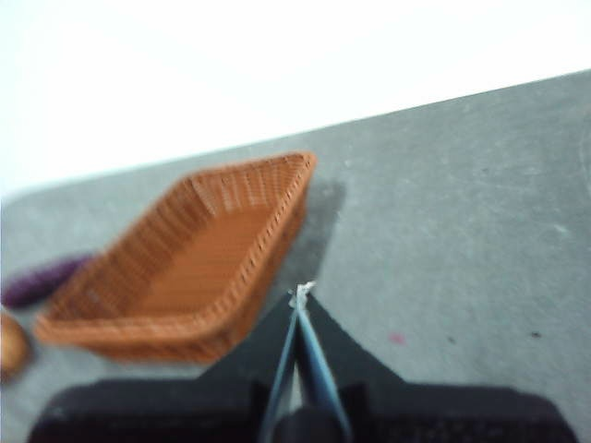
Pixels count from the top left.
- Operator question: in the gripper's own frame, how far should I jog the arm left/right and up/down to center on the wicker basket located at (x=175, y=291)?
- left: 13.2cm, down: 15.5cm
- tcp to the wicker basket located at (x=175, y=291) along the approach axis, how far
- 26.6cm
